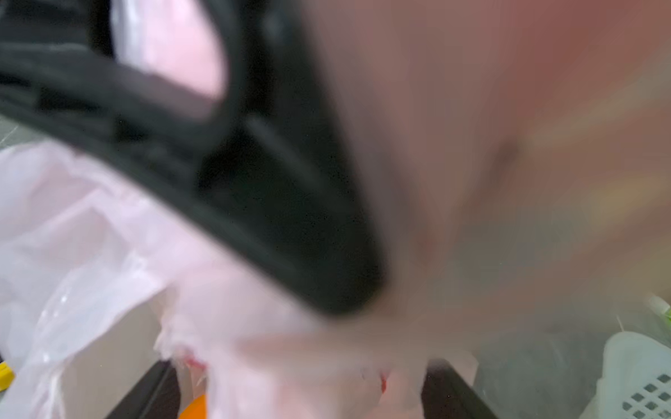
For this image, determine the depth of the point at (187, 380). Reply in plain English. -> 21.8 centimeters or so.
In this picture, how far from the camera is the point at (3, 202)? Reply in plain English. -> It's roughly 7.3 centimeters from the lens.
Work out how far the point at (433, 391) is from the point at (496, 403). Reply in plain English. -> 34.6 centimeters or so.
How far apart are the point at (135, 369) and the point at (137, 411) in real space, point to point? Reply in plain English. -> Estimated: 3.6 centimeters.
